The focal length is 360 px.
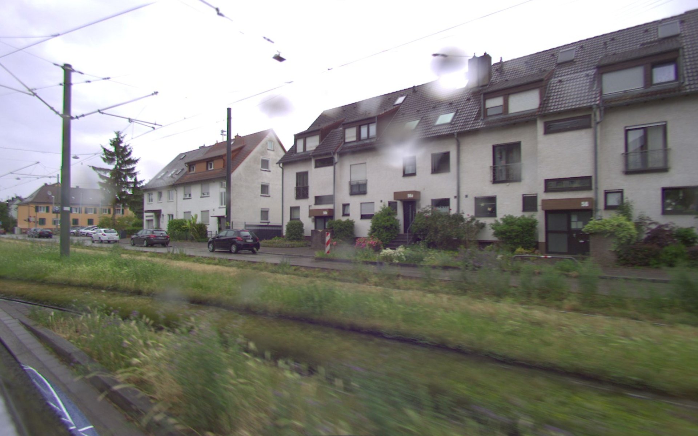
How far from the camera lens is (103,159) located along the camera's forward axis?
5312 cm

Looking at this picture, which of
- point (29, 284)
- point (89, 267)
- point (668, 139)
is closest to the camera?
point (29, 284)

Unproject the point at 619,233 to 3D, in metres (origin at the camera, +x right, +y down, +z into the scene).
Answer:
(10.58, 0.61, 13.90)

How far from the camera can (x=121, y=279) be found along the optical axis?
9032 mm

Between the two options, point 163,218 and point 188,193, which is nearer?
point 188,193

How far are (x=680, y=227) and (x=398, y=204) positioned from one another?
13.5 metres

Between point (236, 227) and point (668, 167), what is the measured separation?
32349 millimetres

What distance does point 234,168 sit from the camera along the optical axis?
1427 inches

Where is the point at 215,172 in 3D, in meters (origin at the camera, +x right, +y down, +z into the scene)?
(-13.51, -4.57, 38.30)

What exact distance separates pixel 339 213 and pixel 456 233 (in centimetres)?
1029

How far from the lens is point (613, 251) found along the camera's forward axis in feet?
46.3

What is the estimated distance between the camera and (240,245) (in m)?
21.6

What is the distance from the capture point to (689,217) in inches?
585

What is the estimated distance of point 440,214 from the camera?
19.3m

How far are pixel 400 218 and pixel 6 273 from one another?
18.8m

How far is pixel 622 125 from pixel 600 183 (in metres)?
2.65

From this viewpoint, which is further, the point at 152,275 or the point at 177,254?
the point at 177,254

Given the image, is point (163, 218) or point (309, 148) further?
point (163, 218)

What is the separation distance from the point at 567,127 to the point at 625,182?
557 centimetres

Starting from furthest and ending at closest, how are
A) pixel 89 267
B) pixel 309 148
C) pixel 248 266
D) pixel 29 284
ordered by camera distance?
pixel 309 148, pixel 248 266, pixel 89 267, pixel 29 284

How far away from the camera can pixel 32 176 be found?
3104 cm

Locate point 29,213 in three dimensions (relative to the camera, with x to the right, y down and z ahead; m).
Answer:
(-68.77, -0.73, 79.43)

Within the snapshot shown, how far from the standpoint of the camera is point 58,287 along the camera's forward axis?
834cm
